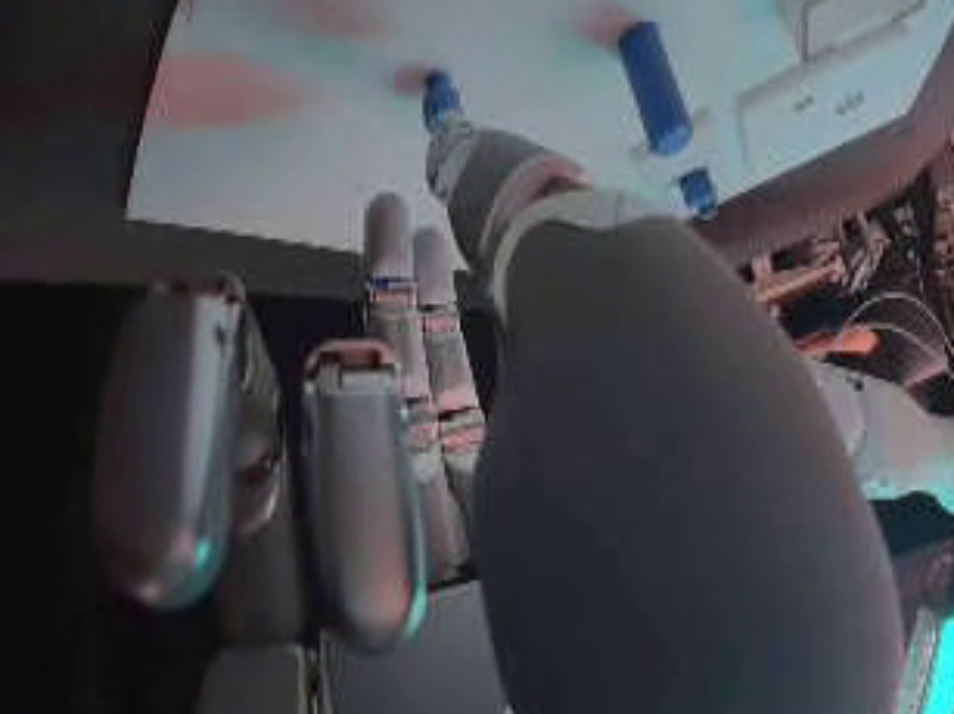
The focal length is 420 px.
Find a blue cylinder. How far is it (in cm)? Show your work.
Location: (666, 116)
Edge pixels: (634, 27), (677, 154)
Apparent size = √((677 - 634)² + (154 - 27)²) = 134 px
Physical size ≈ 4.2 cm
Depth = focal length · physical size / apparent size = 420 · 4.2 / 134 = 13.2 cm
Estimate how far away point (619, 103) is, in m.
0.19
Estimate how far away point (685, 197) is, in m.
0.27
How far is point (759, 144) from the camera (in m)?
0.26
